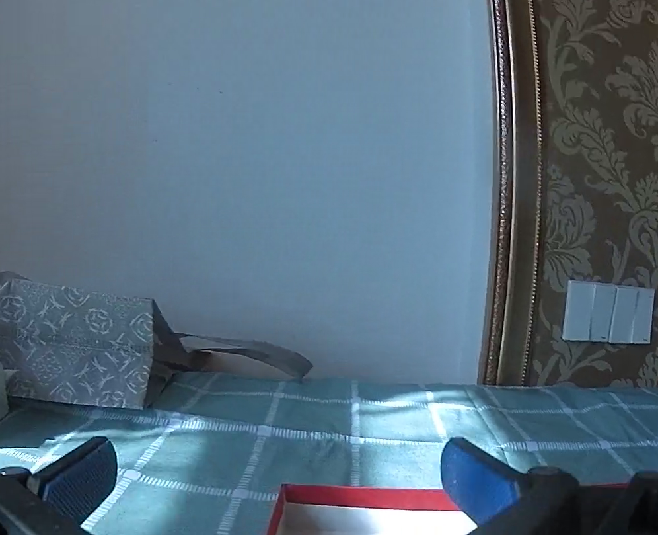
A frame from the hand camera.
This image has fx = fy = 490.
I need to know: is the spot at (552, 436) nearer the camera than the spot at (400, 177) is? yep
Which is further into the scene, the spot at (381, 493) or the spot at (21, 425)? the spot at (21, 425)
Camera-to-spot at (288, 214) range? 74.0 centimeters
At what distance from the camera does the spot at (436, 36) appear? 70.2 centimeters
How far is the spot at (176, 490) from where the picture was taken? 33.3 centimeters
